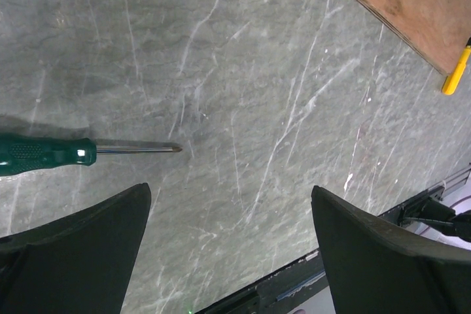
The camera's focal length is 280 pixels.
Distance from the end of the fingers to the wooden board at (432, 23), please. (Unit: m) 0.425 metres
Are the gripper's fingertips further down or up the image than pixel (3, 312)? up
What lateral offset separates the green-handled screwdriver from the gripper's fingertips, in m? 0.139 metres left
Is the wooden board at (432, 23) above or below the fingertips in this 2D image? above
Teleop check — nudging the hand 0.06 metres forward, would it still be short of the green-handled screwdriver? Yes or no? no
